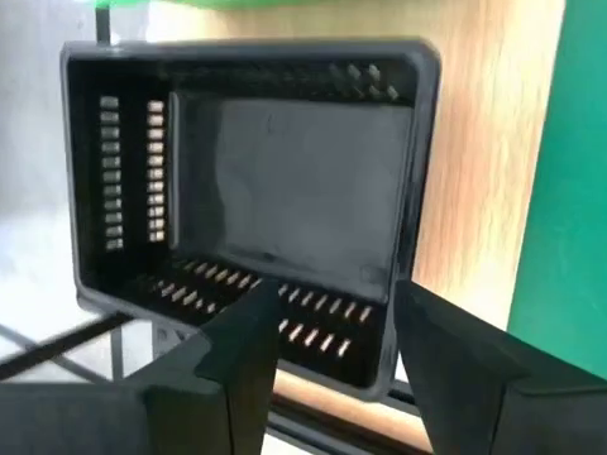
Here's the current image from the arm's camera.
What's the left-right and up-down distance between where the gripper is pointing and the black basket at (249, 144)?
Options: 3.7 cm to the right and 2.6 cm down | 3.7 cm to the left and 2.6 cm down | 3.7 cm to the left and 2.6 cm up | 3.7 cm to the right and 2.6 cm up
3.7 cm to the left and 2.6 cm up
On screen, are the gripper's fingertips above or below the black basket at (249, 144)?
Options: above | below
below
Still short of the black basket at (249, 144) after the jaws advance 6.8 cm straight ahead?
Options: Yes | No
Yes
